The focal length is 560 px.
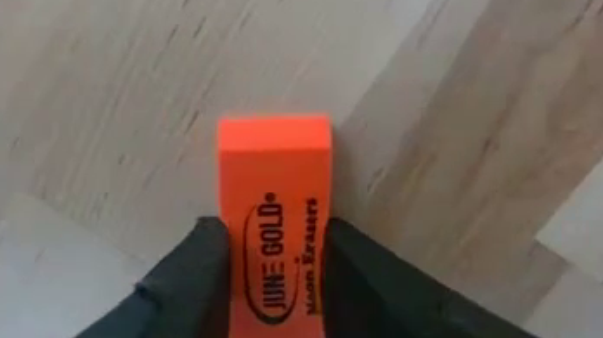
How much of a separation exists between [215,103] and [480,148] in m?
0.047

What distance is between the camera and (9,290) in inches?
3.97

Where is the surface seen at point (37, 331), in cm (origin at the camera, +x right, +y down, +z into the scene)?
(-5.1, 3.2, 10.4)

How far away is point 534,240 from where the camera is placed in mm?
108

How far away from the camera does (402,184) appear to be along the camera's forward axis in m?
0.103

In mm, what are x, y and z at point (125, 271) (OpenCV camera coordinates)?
(-33, 19, 102)

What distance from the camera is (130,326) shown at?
0.063 metres

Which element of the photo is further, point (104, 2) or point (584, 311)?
point (584, 311)

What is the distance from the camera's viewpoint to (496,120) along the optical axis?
101mm

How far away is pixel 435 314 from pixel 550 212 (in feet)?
0.152

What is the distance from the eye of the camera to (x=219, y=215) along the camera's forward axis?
101 millimetres

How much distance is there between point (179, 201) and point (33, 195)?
0.087ft

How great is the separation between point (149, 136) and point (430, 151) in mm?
49

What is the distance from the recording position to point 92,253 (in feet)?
0.330

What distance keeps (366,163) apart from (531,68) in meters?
0.032

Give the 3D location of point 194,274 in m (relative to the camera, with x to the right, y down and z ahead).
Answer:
(-0.015, 0.015, 0.078)

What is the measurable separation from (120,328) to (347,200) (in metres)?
0.051

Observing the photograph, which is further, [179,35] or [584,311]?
[584,311]

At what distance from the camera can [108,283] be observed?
0.102 m

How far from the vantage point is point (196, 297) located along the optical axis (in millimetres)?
72
